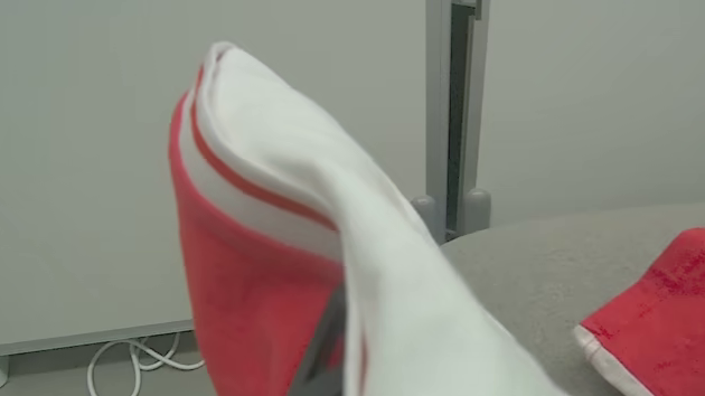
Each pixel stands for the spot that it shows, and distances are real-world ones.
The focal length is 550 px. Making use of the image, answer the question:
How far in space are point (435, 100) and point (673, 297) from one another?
0.478m

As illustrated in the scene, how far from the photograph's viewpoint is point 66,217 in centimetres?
72.2

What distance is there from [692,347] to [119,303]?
74.7 centimetres

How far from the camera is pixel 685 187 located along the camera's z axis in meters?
0.801

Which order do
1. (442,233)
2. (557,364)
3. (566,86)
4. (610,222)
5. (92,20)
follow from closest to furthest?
1. (557,364)
2. (610,222)
3. (92,20)
4. (566,86)
5. (442,233)

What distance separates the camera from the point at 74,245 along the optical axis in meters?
0.743

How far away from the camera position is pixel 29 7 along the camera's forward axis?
24.15 inches

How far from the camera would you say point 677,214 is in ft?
1.505

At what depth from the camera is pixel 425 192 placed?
2.512 ft

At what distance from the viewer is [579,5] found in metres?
0.668

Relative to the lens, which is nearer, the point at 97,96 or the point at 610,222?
the point at 610,222

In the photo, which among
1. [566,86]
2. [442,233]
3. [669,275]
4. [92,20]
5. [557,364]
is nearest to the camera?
[669,275]

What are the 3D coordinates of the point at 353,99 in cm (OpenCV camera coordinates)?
(0.1, -12.0, 69.5)

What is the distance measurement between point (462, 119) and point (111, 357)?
66.0 centimetres

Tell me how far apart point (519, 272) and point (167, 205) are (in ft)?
1.618

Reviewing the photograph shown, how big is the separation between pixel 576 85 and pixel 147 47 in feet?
1.718

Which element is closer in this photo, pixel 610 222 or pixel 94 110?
pixel 610 222

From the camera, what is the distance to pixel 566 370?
30.2 centimetres

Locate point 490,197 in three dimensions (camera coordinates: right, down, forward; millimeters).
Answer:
(197, -1, 780)

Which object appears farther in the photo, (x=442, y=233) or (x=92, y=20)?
(x=442, y=233)

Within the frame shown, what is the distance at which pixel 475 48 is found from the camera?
2.241ft

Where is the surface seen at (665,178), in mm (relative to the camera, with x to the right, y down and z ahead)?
(463, -30, 791)

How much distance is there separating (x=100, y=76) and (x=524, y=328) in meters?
0.549
